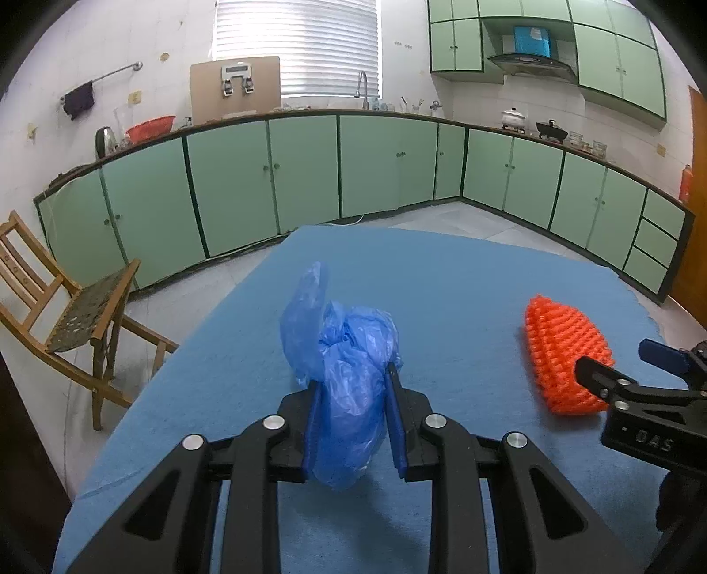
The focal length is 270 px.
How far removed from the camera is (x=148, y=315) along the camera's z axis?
1.036 m

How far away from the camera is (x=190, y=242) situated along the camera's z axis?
3.991 ft

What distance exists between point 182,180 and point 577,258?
2.538 meters

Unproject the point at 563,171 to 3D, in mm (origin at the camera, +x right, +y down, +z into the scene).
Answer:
(1572, -972, 1399)

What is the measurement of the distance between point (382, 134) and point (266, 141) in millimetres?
770

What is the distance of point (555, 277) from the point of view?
0.298 metres

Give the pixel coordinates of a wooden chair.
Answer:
[66, 309]

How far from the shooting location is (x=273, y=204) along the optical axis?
4.617 ft

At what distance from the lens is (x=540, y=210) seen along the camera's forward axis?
1.717 m

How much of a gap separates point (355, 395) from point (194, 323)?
3.689ft

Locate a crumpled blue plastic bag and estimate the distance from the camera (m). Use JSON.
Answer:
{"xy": [349, 375], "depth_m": 0.106}

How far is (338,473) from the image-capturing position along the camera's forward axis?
10.2 centimetres

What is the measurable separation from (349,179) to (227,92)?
0.953 meters

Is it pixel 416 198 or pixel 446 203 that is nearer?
pixel 416 198

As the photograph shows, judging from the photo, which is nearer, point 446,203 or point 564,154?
point 564,154

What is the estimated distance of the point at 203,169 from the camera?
1.073m

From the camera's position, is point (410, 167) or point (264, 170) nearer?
point (264, 170)

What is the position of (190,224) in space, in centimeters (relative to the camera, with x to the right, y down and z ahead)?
(-83.7, -39.3, 117.0)

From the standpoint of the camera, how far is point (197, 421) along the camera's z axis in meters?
0.155
